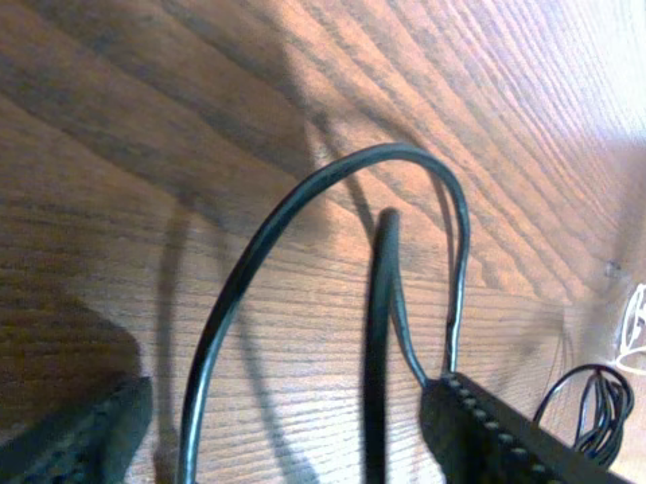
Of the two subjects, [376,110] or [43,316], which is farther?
[376,110]

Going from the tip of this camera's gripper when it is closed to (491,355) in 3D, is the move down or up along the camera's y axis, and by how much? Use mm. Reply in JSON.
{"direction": "down", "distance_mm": 34}

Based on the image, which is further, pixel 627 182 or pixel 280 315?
pixel 627 182

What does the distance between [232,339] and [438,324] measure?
0.12 metres

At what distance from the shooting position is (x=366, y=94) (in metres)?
0.13

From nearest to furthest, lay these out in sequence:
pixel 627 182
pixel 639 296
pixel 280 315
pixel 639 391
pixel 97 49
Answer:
1. pixel 97 49
2. pixel 280 315
3. pixel 627 182
4. pixel 639 296
5. pixel 639 391

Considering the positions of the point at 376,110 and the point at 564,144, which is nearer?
the point at 376,110

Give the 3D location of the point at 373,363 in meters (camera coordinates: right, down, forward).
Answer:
(0.019, 0.046, 0.169)

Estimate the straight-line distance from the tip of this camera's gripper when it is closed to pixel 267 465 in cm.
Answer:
5.6

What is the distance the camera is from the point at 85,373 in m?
0.09

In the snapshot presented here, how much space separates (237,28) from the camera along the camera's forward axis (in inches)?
3.79

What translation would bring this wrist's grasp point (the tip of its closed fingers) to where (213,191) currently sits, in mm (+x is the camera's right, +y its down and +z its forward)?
(-17, -46, 6)

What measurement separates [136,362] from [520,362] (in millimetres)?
286

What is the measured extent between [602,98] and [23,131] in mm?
360

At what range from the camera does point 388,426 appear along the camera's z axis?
190 millimetres

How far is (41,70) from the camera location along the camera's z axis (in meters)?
0.07

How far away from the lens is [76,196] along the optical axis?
0.08 metres

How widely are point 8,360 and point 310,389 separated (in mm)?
91

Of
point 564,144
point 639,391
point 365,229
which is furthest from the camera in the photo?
point 639,391

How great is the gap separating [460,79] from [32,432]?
17.3cm

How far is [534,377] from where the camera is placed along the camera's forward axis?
351 mm

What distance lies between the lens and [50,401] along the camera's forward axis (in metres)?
0.08

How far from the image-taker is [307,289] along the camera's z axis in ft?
0.43

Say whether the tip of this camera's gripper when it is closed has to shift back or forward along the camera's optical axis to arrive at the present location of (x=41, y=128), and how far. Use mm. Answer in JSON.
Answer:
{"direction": "back", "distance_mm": 23}

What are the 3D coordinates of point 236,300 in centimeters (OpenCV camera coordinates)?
(-2.3, 1.5, 11.1)

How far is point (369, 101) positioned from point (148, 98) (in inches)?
2.83

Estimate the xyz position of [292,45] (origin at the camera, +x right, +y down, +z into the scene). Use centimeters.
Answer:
(-0.8, -4.9, 10.9)
